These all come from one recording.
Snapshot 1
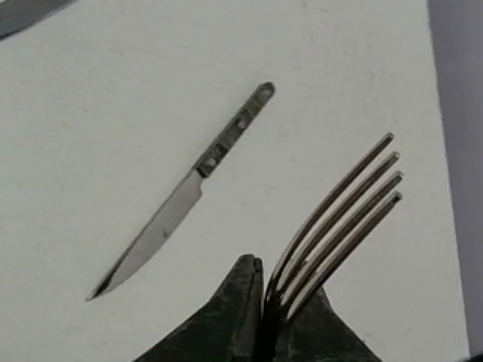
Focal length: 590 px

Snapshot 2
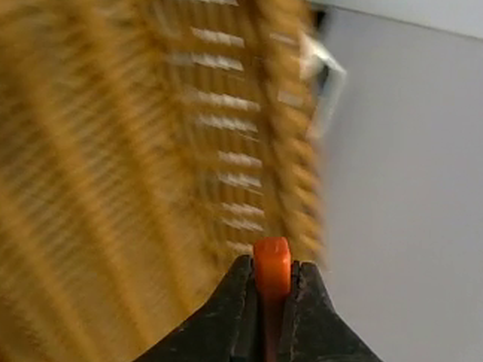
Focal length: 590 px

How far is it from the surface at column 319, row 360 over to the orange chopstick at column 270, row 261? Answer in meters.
~0.041 m
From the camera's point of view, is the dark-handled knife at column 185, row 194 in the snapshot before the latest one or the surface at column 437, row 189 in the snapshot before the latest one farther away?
The surface at column 437, row 189 in the snapshot before the latest one
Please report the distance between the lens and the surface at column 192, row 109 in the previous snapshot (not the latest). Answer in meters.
~0.434 m
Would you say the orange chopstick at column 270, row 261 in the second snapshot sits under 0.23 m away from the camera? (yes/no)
Yes
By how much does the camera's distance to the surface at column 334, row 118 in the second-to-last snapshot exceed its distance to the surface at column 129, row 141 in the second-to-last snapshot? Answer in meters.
~0.175 m
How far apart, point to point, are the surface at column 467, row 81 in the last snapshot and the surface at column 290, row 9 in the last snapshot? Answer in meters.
~0.211 m
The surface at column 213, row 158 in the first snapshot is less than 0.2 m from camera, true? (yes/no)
No
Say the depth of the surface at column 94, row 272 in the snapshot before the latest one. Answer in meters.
~0.358 m
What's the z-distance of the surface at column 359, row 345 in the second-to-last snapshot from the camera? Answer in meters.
~0.087 m
